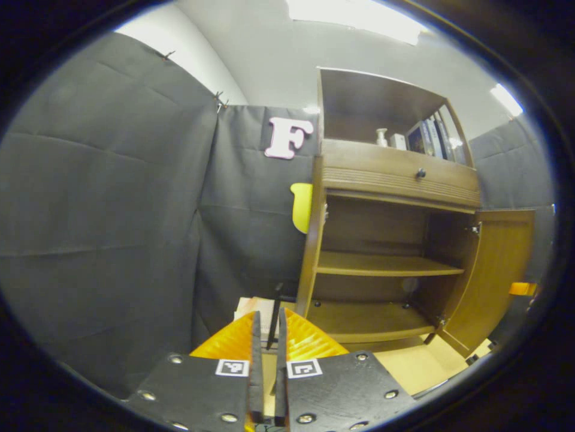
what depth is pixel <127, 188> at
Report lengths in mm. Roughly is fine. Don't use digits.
Five hundred thirteen millimetres.
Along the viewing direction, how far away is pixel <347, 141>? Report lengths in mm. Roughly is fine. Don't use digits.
Four hundred eighty-two millimetres.
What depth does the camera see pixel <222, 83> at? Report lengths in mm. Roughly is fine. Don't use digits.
One thousand four hundred fifteen millimetres.
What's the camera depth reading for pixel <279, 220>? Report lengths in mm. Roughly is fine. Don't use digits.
One thousand thirteen millimetres.
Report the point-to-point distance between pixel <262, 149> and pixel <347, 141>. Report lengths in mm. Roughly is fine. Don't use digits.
Six hundred ninety-five millimetres.
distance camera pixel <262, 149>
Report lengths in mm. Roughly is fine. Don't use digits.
One thousand sixty-three millimetres.
